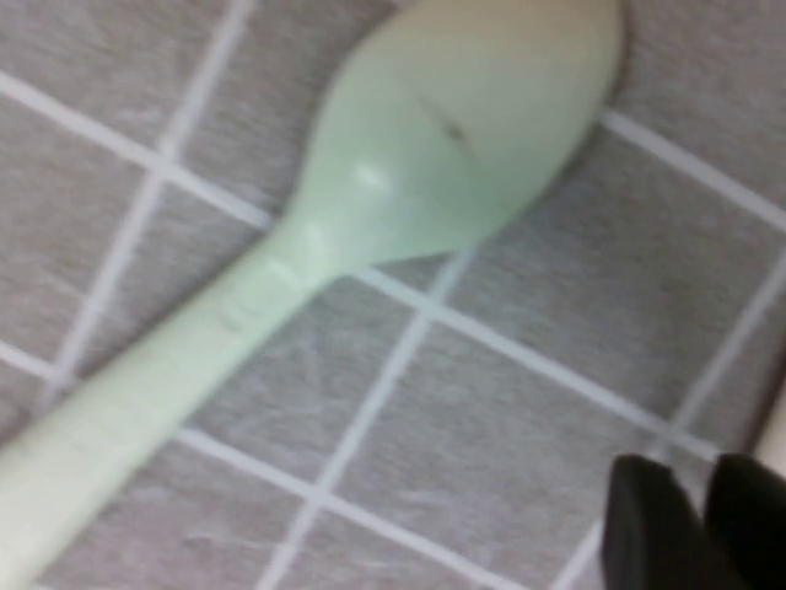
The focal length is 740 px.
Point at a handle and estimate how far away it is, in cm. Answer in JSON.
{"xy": [69, 464], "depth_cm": 12.3}
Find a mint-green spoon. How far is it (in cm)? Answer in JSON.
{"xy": [455, 116], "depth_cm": 10.7}
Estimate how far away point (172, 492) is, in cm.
13.2
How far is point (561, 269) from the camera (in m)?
0.127
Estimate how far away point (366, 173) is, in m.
0.112
